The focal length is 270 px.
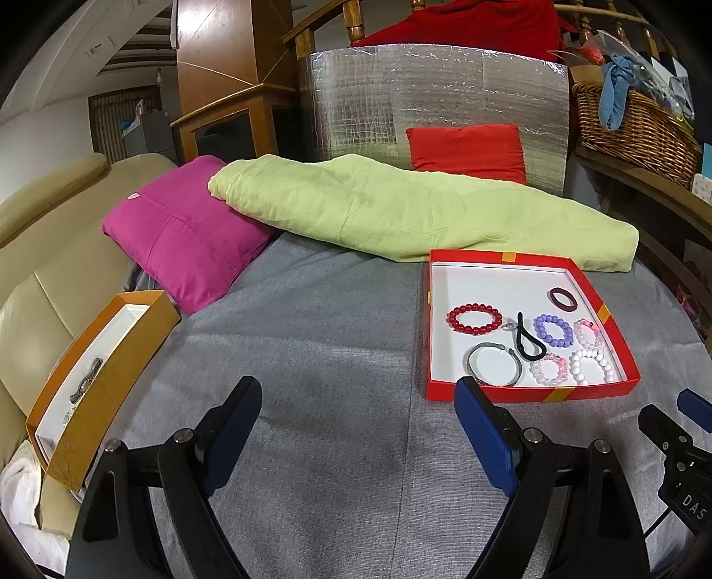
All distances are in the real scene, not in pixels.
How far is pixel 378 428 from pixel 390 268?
0.283 meters

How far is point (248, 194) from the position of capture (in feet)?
1.446

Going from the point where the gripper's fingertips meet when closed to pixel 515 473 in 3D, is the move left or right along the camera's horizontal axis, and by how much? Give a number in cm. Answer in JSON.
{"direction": "right", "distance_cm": 4.6}

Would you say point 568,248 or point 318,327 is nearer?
point 318,327

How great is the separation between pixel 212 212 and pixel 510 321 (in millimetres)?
543

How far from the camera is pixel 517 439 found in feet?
0.219

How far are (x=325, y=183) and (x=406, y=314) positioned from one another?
0.950ft

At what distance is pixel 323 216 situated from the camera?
1.456 feet

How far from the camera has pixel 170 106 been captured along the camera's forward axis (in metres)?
2.724

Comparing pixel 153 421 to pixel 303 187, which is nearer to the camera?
pixel 153 421

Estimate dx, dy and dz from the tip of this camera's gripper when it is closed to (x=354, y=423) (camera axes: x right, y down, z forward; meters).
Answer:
(0.000, 0.076, 0.108)

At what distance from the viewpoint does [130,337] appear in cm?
30.0

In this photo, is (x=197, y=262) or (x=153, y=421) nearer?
(x=153, y=421)

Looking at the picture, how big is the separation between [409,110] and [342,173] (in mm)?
481

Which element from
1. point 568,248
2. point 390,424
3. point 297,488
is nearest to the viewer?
point 297,488

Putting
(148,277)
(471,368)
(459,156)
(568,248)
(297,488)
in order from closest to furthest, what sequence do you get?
(297,488), (471,368), (568,248), (148,277), (459,156)

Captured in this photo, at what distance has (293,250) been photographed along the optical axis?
0.510 metres

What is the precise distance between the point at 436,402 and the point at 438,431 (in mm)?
32

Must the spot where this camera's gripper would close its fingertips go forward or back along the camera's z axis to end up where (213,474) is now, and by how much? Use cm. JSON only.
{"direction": "back", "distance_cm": 6.9}

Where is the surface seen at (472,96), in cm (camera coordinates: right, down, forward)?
(41.4, -73.8, 68.8)

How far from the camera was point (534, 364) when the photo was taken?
25.1cm

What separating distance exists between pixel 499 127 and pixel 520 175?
19.5 cm

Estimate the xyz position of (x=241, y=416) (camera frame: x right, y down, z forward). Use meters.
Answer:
(-0.042, 0.041, 0.089)

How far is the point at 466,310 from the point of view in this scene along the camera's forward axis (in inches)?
13.17

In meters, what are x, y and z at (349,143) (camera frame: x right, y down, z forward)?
(-0.022, -0.625, 0.924)

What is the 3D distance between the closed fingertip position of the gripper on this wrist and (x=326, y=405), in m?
0.144

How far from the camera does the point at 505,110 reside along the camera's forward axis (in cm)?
67.9
